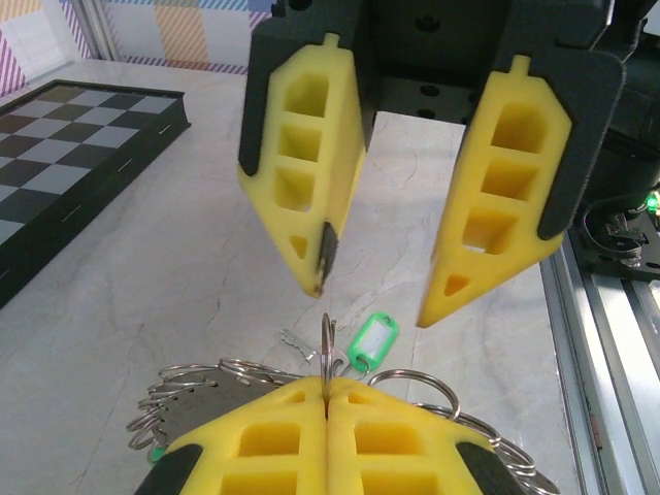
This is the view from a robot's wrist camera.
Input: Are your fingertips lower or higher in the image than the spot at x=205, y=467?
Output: Higher
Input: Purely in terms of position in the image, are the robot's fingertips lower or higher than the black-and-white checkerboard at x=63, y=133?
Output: Lower
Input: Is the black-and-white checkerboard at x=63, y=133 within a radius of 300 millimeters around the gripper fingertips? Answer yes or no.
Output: No
